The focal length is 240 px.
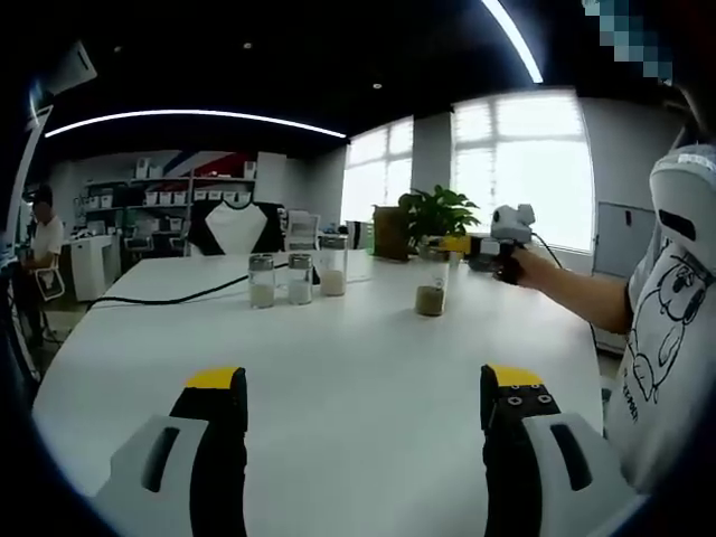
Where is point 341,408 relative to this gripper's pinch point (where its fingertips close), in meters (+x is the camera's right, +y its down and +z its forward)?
(-0.018, 0.072, 0.051)

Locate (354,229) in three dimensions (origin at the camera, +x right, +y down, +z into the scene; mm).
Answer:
(-92, -292, 1903)

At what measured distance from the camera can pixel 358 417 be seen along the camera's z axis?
16.5 centimetres

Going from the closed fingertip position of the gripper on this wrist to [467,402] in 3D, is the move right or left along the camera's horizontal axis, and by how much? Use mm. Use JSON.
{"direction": "right", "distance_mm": 99}

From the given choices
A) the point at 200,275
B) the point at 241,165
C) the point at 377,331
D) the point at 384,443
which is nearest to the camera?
the point at 384,443

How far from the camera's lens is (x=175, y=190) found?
345.2cm

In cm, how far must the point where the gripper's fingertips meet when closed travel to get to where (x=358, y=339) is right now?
19.4

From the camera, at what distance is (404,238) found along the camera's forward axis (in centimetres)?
108.4

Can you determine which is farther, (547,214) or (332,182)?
(332,182)

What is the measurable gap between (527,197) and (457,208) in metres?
1.690

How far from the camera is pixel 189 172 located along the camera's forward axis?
12.211ft

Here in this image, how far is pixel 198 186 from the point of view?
147.84 inches

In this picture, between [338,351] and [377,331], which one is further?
[377,331]

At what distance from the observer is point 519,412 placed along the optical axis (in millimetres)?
57

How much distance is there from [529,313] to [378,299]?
13.69 inches

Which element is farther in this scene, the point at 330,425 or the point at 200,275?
the point at 200,275

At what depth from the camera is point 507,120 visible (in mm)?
1951

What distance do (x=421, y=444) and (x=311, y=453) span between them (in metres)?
0.080

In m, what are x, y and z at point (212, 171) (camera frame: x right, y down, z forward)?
(-3.326, -2.041, 4.022)

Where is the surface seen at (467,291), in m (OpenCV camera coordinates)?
(0.280, 0.071, 0.605)

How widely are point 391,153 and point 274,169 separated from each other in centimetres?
285.0

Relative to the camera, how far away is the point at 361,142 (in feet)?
13.030

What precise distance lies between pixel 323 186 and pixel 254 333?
500.3 cm

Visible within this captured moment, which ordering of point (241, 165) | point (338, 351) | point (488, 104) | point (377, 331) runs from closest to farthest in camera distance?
point (338, 351) < point (377, 331) < point (488, 104) < point (241, 165)

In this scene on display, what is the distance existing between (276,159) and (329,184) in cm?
148.9

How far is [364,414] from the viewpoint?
170mm

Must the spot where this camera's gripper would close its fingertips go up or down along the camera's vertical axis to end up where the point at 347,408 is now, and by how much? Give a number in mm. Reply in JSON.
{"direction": "down", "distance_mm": 72}
